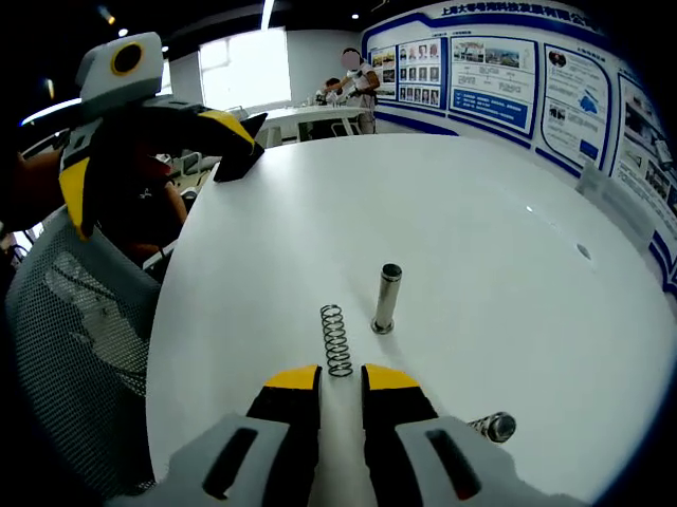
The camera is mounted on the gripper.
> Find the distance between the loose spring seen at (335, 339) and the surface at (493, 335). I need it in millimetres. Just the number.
126
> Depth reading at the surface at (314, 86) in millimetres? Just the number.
3391
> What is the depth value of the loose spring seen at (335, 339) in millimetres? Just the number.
151
